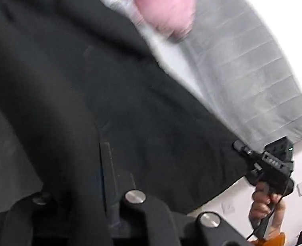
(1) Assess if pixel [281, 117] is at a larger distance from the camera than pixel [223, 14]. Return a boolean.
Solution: false
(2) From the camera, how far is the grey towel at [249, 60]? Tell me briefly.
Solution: Roughly 5.0 feet from the viewpoint.
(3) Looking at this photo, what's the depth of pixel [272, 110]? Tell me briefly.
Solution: Maybe 4.7 feet.
